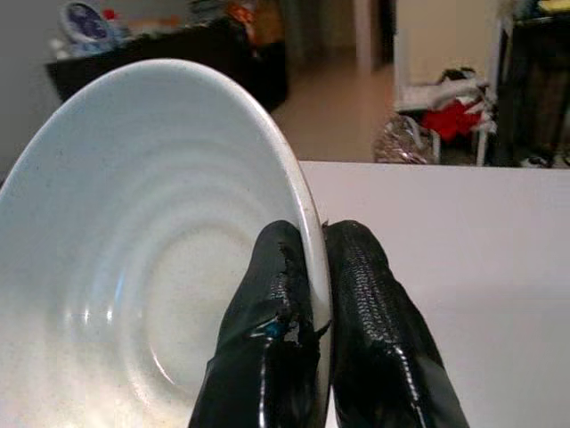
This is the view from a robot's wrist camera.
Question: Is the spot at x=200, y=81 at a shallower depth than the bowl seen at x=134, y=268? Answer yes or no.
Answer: yes

